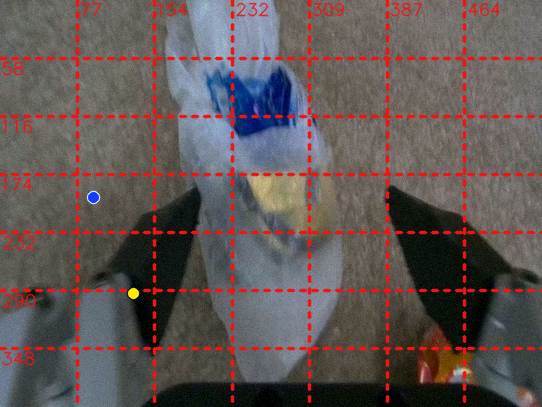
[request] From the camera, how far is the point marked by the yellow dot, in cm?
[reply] 7.2 cm.
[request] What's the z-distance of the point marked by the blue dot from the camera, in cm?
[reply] 14.3 cm.
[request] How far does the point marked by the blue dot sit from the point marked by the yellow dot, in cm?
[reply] 9.3 cm.
